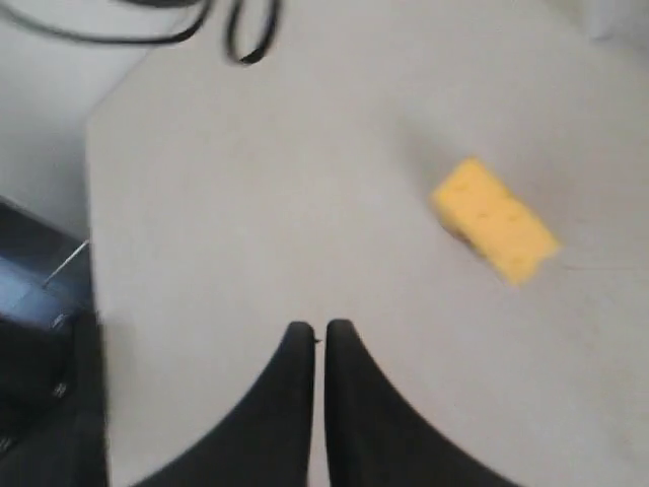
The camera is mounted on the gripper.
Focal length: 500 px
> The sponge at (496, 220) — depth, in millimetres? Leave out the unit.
280
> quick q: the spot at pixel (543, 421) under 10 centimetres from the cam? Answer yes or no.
No.
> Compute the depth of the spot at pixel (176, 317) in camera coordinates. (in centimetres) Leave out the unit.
44.6
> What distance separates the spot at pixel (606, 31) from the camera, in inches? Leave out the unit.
13.3
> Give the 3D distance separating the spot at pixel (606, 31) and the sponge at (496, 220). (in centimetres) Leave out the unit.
16.7
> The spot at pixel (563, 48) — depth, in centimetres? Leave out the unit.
35.2
